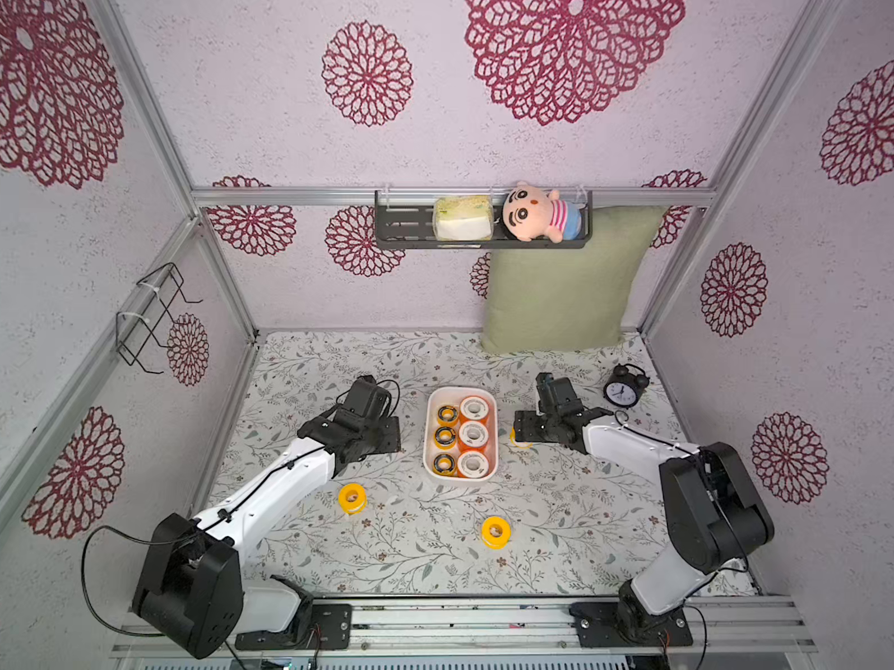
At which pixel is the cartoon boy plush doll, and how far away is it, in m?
(531, 213), 0.857 m
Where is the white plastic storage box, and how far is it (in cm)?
(436, 398), 102.1 cm
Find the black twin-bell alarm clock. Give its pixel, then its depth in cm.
(627, 382), 102.5 cm
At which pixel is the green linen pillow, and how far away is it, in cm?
(537, 298), 103.5 cm
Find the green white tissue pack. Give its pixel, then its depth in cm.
(458, 218), 91.9 cm
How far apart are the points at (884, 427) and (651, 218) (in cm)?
57.9
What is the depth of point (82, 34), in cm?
67.3
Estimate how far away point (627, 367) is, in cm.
102.4
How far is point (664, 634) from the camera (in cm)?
74.4
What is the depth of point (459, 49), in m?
0.757
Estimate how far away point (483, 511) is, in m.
0.896
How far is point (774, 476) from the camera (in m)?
0.829
